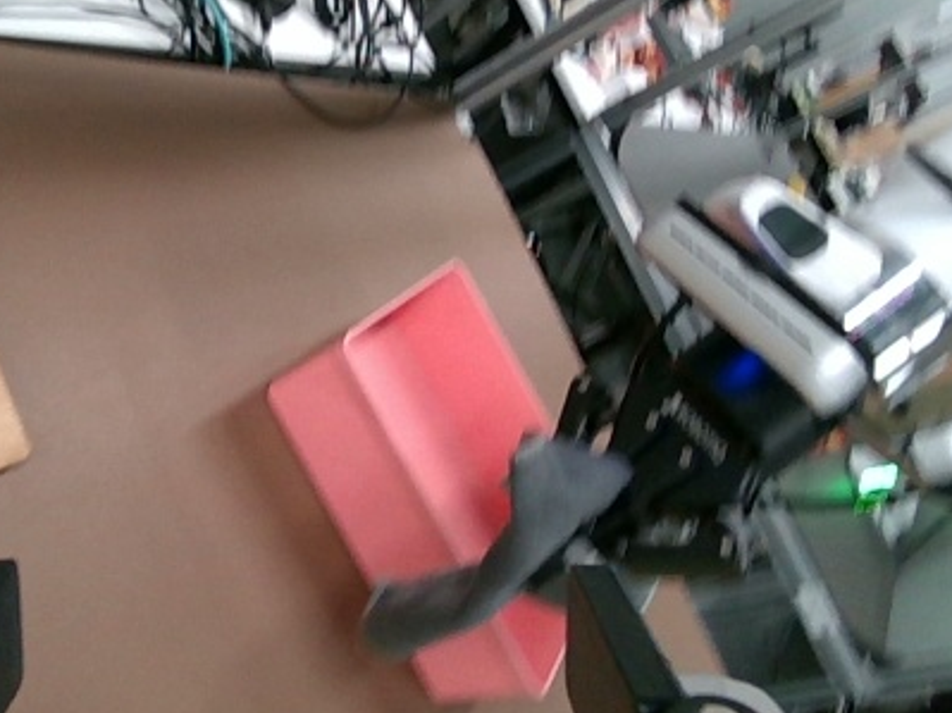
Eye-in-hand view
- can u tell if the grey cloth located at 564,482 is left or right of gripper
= right
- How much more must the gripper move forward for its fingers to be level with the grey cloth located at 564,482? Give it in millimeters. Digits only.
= 241
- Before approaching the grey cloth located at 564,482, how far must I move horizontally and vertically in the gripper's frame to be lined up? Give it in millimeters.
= right 102, down 71
